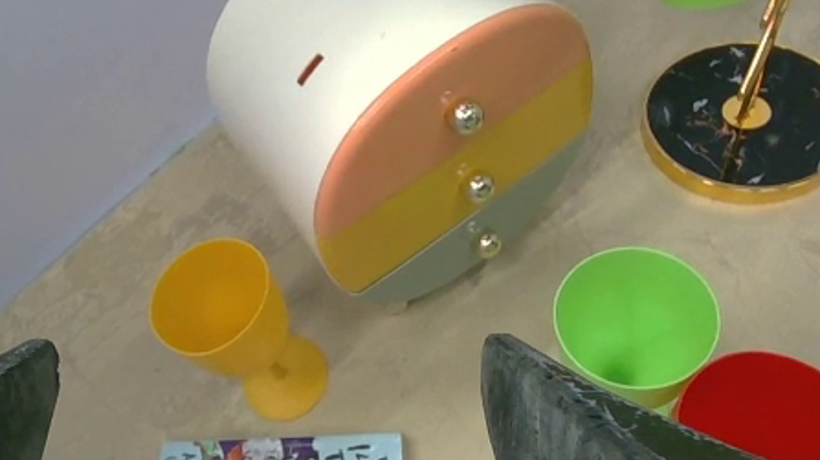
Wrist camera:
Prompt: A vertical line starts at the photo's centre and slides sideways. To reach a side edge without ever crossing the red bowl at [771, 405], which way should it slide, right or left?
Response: left

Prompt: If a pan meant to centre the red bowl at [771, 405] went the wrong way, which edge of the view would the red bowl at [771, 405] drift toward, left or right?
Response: right

